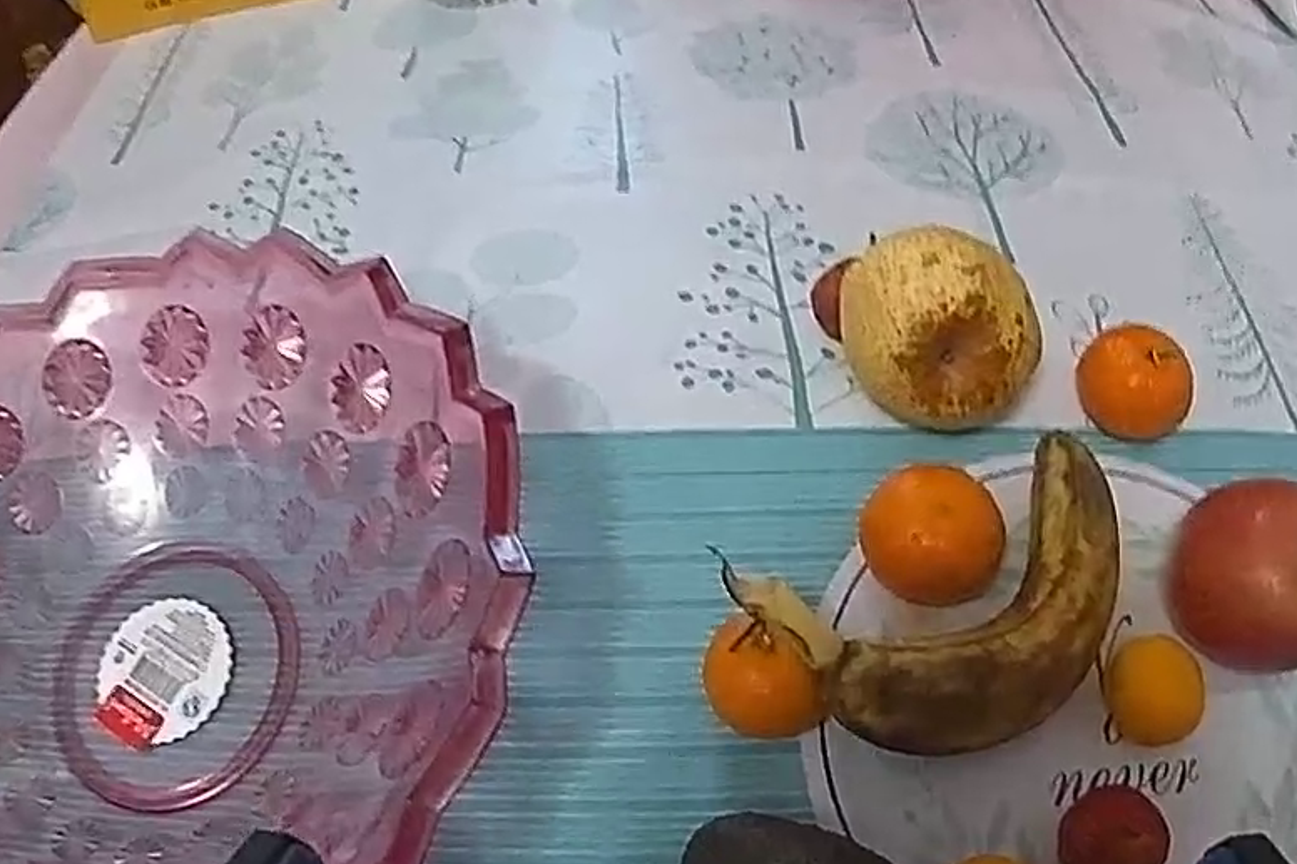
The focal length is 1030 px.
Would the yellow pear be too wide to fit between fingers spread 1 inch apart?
yes
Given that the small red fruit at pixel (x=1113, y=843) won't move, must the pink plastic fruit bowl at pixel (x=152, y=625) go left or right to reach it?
right
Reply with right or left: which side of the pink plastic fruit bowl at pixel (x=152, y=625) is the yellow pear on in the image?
right
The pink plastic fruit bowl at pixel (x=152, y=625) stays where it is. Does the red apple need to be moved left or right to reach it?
left
